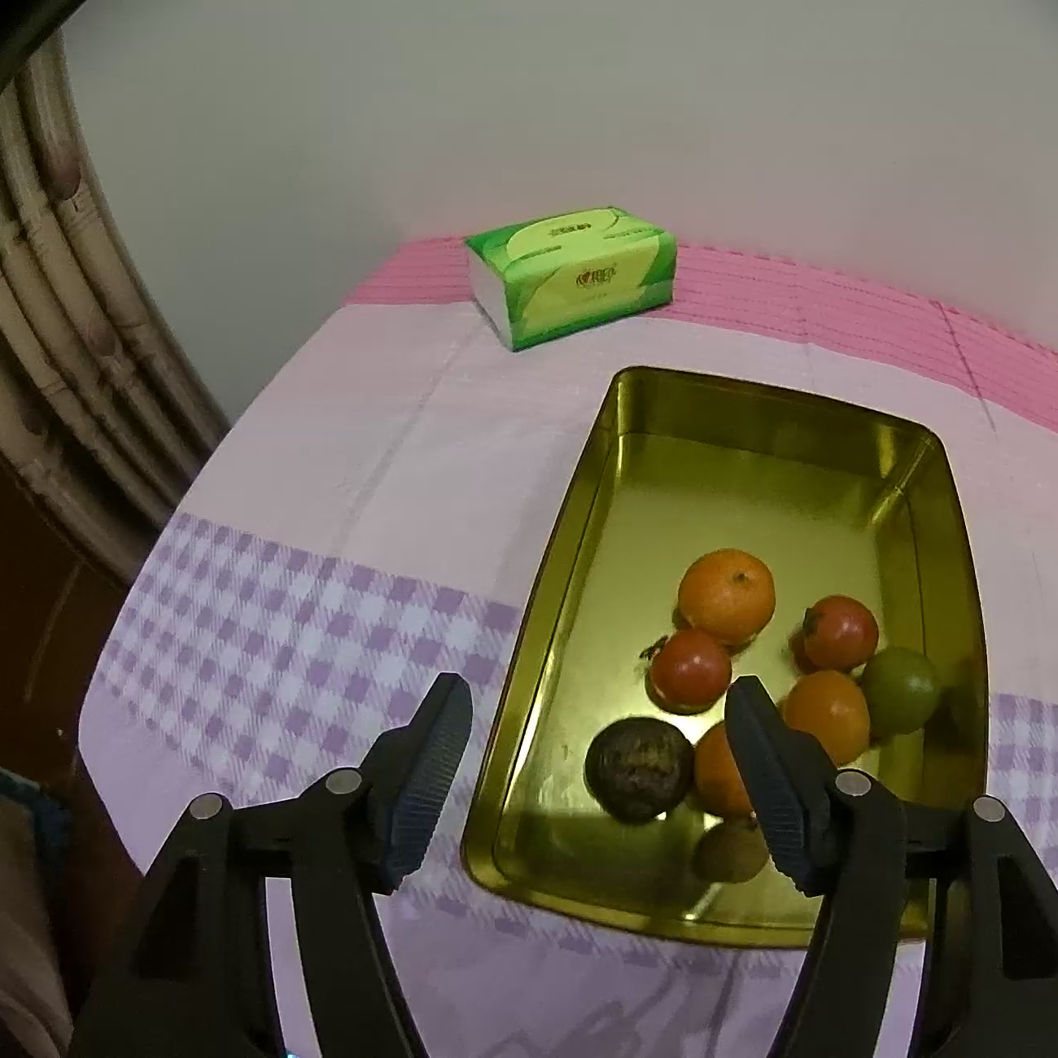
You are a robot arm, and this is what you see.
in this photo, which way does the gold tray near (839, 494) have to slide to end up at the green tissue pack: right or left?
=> left
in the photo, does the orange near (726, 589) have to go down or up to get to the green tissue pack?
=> up
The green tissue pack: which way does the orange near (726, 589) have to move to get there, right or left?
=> left
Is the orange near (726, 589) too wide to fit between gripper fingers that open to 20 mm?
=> yes
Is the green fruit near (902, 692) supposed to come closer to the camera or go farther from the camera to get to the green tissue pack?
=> farther
